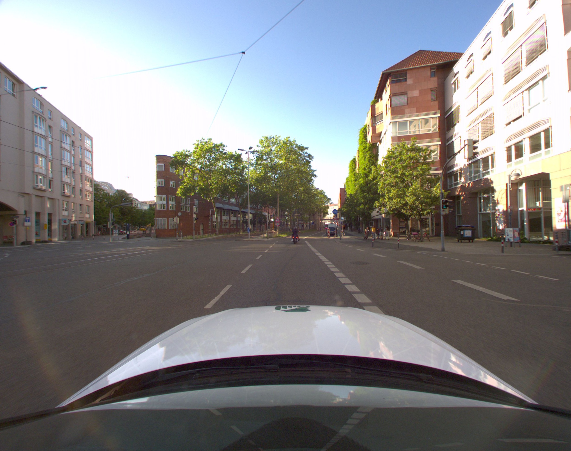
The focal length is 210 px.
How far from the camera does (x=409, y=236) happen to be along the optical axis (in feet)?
81.0

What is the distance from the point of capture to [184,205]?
1998 inches

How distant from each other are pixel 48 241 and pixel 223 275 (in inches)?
1576

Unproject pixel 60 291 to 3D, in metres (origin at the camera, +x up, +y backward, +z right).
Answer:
(-1.61, -5.23, -5.61)

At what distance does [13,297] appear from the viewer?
484cm

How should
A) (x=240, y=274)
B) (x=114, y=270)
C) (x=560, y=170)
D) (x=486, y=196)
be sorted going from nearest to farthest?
(x=240, y=274) → (x=114, y=270) → (x=560, y=170) → (x=486, y=196)

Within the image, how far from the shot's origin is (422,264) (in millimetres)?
7812

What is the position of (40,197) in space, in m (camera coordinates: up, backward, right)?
(3.70, -30.23, -35.26)

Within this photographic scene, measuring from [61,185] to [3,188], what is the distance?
9912mm

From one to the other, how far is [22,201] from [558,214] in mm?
53045

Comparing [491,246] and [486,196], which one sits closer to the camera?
[491,246]

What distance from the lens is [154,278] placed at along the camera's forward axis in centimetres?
639

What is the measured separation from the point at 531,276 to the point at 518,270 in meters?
0.94

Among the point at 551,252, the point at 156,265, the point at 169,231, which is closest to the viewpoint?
the point at 156,265

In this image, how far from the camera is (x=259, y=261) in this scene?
9129mm

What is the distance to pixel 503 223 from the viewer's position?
1834 cm

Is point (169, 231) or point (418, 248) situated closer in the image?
point (418, 248)

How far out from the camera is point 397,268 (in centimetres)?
721

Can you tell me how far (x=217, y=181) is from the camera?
37.5 m

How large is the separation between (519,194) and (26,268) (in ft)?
102

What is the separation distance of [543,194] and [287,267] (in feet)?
73.9

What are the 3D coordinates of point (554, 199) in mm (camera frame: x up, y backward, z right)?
(1574, -13982, 17340)

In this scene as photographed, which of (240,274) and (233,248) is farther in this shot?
(233,248)
